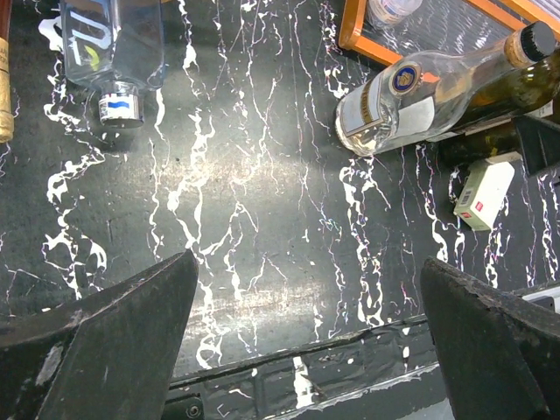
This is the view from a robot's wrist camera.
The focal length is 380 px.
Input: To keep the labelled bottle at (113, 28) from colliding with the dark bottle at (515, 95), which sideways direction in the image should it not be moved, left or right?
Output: right
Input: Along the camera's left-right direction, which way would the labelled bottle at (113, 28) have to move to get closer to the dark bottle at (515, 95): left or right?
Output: right
